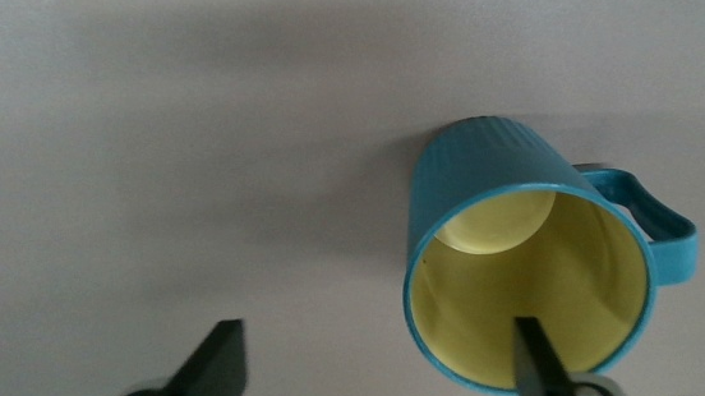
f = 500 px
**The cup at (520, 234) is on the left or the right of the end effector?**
right

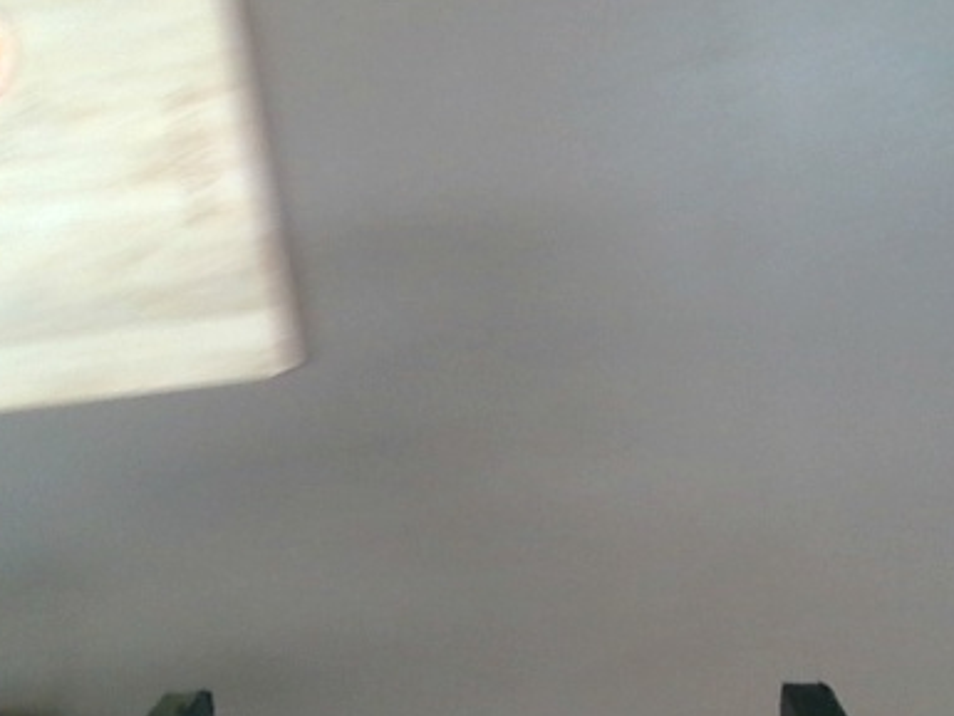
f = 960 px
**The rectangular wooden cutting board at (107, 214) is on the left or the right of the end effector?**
left

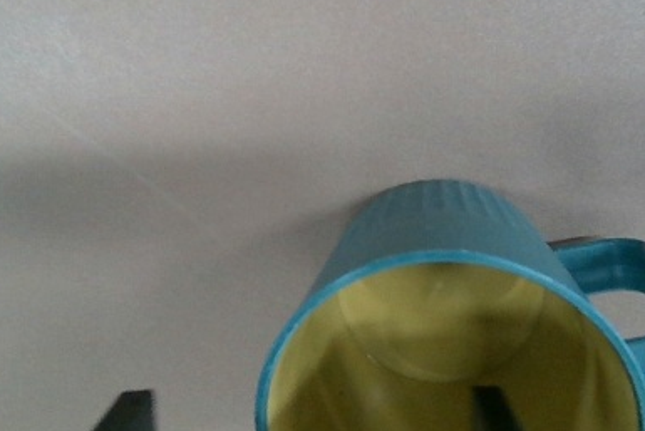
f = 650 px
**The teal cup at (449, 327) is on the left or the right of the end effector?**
right

